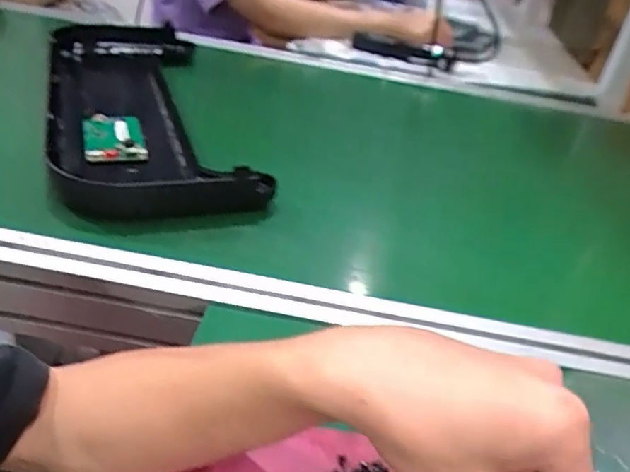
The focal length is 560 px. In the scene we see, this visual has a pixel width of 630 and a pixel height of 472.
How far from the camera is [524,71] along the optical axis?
1.08m

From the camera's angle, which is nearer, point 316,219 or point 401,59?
point 401,59

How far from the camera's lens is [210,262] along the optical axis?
0.48 metres

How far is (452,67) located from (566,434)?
88.6cm

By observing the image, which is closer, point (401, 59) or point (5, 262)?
point (5, 262)

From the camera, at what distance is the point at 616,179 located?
3.441ft

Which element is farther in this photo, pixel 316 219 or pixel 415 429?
pixel 316 219

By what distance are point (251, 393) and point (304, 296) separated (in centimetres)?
21.5

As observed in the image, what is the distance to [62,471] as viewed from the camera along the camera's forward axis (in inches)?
11.73

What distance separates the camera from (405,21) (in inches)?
48.71

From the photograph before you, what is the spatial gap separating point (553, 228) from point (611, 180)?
0.27m

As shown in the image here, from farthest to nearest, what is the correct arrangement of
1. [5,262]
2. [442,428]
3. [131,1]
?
[131,1] > [5,262] > [442,428]

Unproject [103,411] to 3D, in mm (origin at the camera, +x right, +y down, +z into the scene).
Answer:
(-111, 92, 292)

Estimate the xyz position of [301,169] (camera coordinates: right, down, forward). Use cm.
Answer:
(-3.3, -16.3, 135.4)

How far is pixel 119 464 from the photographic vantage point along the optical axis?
0.926 ft

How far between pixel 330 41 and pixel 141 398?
0.93 m

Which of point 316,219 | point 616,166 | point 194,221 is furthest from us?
point 316,219

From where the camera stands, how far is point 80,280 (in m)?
0.45

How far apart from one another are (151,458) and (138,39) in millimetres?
817

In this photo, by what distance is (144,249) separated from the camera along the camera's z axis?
48.2 cm

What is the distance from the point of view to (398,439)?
214mm

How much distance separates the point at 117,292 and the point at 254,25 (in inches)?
35.05

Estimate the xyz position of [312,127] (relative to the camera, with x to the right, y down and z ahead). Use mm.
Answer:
(-5, -237, 1217)
